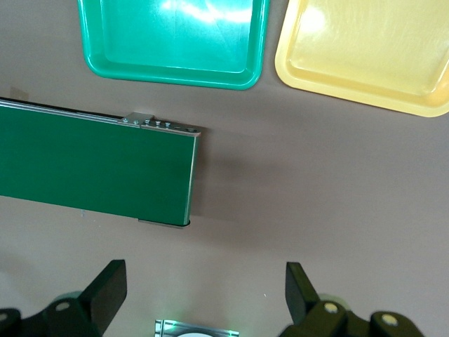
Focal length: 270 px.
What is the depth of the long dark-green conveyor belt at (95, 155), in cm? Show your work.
True size: about 15.4 cm
Endpoints: (89, 210), (100, 114)
Apparent size = sqrt((100 - 89)^2 + (210 - 114)^2) = 97 px
Distance from the camera = focal length * true size / apparent size = 270 * 15.4 / 97 = 42.9 cm
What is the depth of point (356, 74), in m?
0.390
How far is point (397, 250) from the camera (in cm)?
50.8
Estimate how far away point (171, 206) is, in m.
0.422
